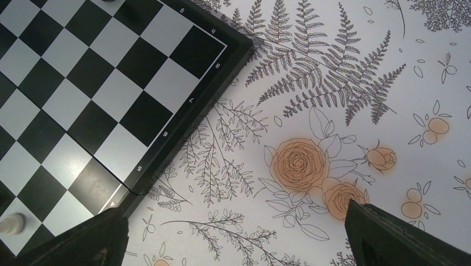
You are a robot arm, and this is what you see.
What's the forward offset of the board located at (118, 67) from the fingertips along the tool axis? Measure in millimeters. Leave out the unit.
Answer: 118
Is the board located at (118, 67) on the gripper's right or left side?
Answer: left
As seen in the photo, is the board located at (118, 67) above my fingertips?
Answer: yes
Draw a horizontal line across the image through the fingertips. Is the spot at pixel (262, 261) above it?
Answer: no
